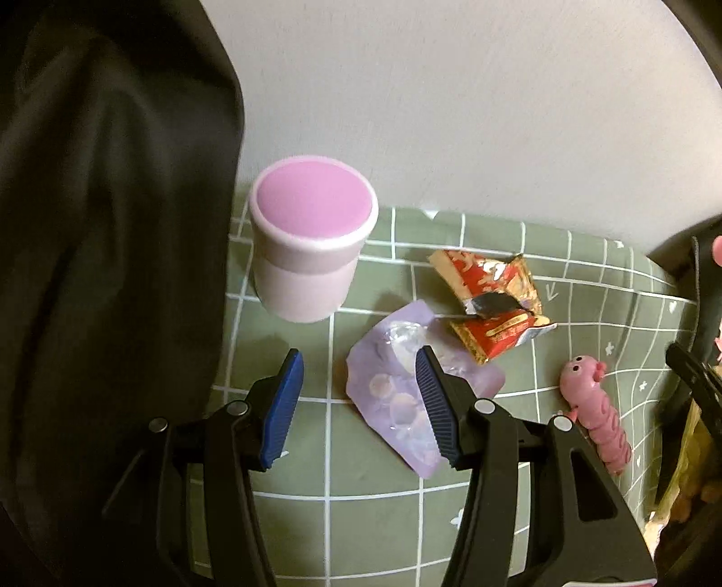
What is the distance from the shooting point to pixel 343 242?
0.309ft

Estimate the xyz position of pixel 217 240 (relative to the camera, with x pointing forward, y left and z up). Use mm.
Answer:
(87, 49, 17)

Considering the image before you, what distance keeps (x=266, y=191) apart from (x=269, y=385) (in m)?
0.071

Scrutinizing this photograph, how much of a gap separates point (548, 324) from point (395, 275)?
107mm

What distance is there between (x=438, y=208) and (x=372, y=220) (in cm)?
9.8

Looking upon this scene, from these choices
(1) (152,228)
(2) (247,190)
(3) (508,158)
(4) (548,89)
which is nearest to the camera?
(1) (152,228)

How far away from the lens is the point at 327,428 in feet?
0.396

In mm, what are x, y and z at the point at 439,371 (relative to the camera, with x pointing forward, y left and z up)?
(93, -29, -29)

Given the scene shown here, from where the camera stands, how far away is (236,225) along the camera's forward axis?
158 mm

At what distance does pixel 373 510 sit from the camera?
4.11 inches

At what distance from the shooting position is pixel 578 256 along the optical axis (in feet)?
0.566

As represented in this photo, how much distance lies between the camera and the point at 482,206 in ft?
0.568

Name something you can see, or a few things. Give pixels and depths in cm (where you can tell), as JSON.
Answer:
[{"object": "crumpled purple wrapper", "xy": [396, 397], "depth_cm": 13.1}, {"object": "bench", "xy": [361, 510], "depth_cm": 10.3}, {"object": "dark cloth", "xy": [113, 271]}, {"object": "pink lidded tub", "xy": [311, 244], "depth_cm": 9.1}]

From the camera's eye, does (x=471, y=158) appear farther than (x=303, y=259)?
Yes

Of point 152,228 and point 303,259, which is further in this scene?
point 303,259

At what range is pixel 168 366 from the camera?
0.245ft

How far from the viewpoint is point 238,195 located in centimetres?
16.6

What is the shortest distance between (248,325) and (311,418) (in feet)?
0.187
